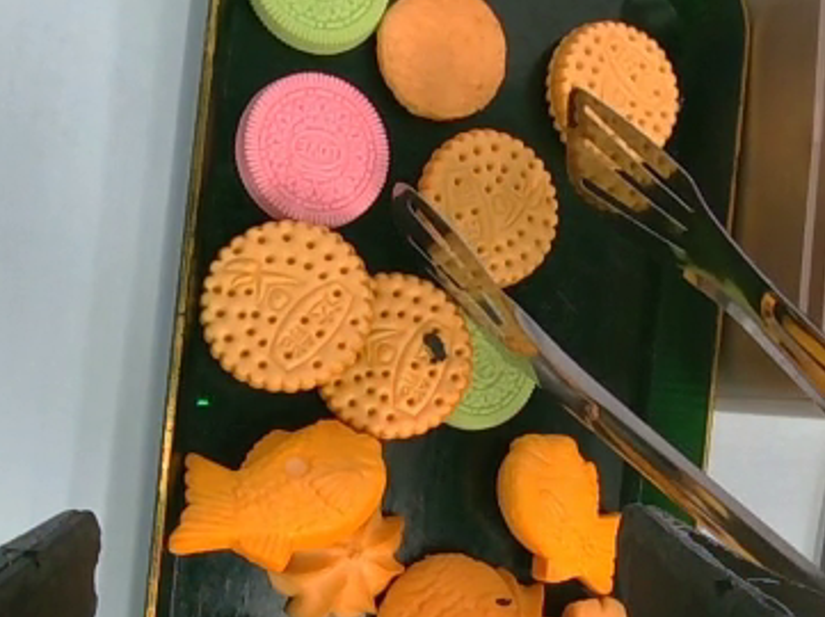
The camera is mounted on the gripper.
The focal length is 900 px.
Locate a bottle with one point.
not visible
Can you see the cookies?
yes
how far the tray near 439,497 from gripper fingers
14.0 cm
